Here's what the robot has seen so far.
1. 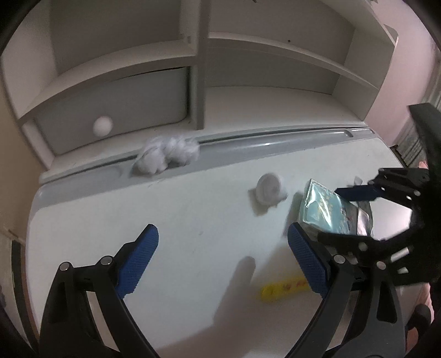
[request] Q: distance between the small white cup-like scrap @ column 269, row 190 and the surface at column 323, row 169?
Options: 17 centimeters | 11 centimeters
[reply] 11 centimeters
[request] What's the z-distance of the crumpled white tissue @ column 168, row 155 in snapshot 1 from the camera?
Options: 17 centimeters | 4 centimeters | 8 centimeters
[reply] 17 centimeters
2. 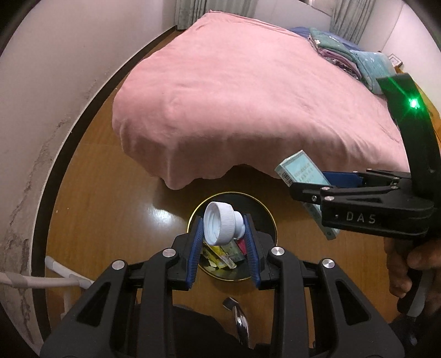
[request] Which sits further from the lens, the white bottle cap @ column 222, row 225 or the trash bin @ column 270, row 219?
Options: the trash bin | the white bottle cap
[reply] the trash bin
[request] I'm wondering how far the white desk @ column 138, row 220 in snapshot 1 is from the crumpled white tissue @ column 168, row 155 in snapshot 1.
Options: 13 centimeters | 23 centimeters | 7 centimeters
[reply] 7 centimeters
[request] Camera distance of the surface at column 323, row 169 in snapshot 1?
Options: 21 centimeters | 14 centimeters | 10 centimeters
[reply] 21 centimeters
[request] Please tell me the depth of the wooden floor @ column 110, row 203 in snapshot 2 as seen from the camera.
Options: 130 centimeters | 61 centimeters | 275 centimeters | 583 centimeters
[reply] 61 centimeters
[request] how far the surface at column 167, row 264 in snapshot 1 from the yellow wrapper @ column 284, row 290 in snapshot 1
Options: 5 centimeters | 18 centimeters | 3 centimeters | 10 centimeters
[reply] 10 centimeters
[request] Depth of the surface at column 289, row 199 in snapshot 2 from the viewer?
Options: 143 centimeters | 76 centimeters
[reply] 76 centimeters
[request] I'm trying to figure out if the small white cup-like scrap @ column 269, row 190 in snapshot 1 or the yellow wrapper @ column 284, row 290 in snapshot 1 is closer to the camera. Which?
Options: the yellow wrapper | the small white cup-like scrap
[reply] the yellow wrapper
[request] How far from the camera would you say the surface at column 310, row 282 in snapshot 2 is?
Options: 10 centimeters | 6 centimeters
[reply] 6 centimeters
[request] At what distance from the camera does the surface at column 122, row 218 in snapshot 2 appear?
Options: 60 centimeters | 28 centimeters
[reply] 60 centimeters
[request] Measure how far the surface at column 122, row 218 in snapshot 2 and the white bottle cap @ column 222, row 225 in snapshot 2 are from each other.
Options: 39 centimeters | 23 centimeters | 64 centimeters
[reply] 64 centimeters
